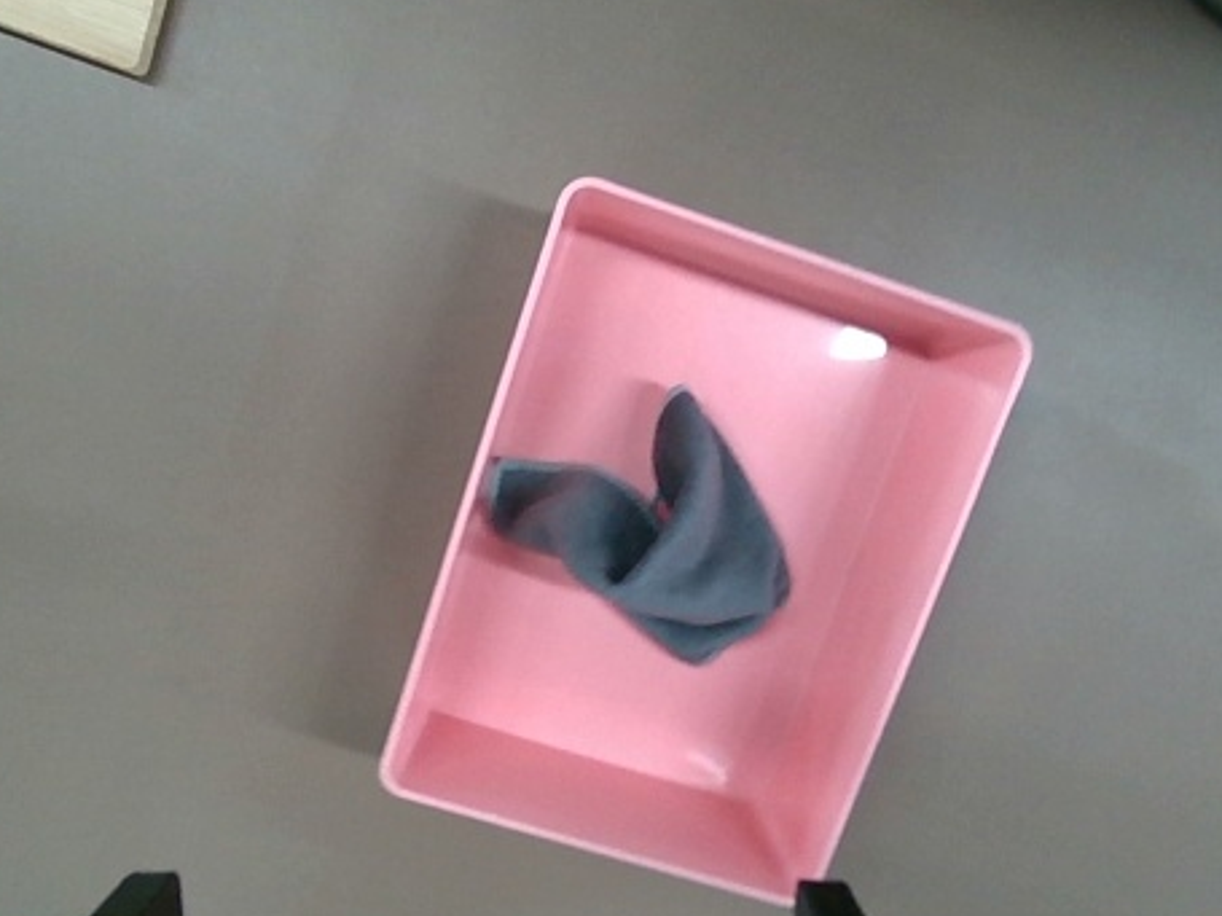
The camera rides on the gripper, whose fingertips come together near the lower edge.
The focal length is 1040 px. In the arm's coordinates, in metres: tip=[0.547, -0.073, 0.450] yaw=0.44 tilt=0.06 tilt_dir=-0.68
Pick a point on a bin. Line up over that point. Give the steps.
Bin: pixel (893, 627)
Where the gripper would land: (521, 499)
Gap right in the picture ≈ 0.194 m
Gap up in the picture ≈ -0.062 m
Picture right, in the arm's axes = (cos(yaw), sin(yaw)) = (cos(0.44), sin(0.44)) = (0.905, 0.426)
Picture up, in the arm's axes = (-sin(yaw), cos(yaw)) = (-0.426, 0.905)
Move = gap right · picture right + gap up · picture up = 0.194 · (0.905, 0.426) + (-0.062) · (-0.426, 0.905) = (0.202, 0.027) m
Goal = tip + move = (0.547, -0.073) + (0.202, 0.027) = (0.749, -0.046) m
Length of the move = √(0.202² + 0.027²) = 0.204 m
Lined up before the move (within 0.02 m)? 0.204 ≥ 0.02, so no
